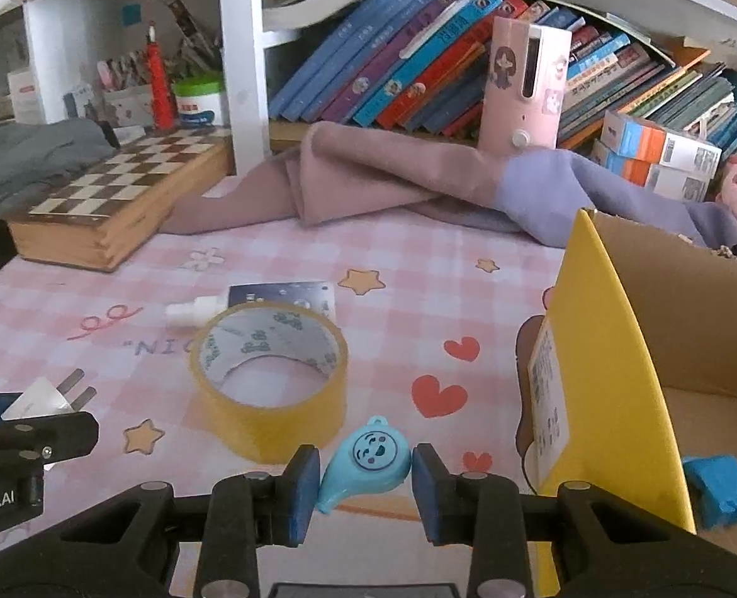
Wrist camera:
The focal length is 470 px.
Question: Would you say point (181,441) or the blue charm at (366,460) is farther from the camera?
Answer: Depth comparison of point (181,441) and the blue charm at (366,460): the farther is point (181,441).

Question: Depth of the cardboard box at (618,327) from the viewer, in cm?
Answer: The cardboard box at (618,327) has a depth from the camera of 16.3 centimetres.

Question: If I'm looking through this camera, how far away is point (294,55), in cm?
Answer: From the lens, point (294,55) is about 55.3 centimetres away.

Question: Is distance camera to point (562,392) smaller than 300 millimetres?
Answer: yep

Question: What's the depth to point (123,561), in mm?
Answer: Point (123,561) sits 54 millimetres from the camera.

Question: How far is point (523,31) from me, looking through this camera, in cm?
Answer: The estimated depth of point (523,31) from the camera is 38.9 centimetres.

